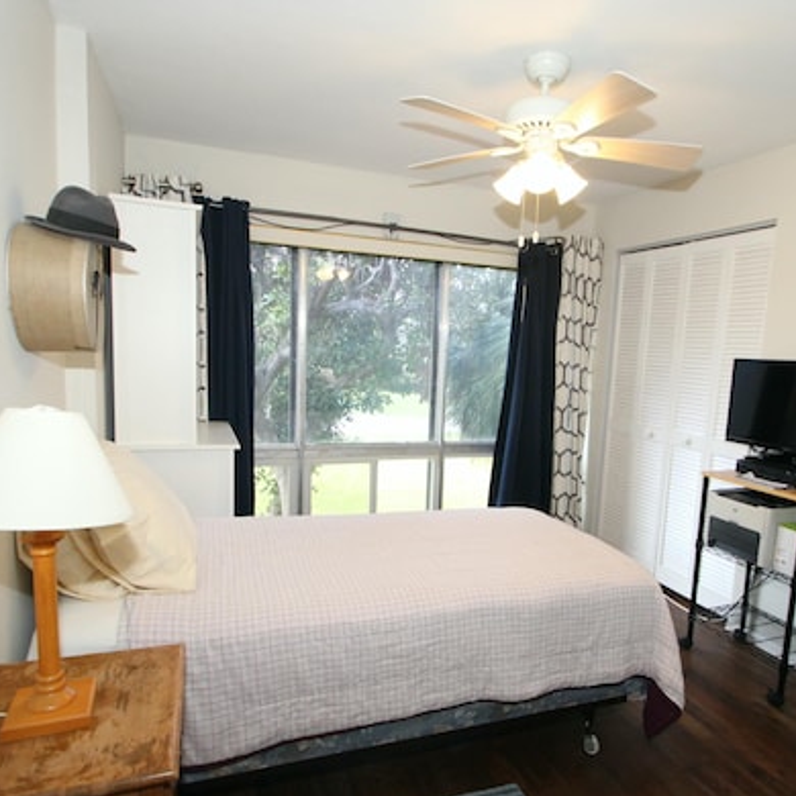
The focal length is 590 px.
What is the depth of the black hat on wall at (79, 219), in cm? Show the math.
Opposite edges: (23, 219), (135, 249)
True span ≈ 33.2 cm
Apparent span = sqrt((135 - 23)^2 + (249 - 219)^2) = 116 px
Depth = focal length * true span / apparent span = 590 * 33.2 / 116 = 168.9 cm
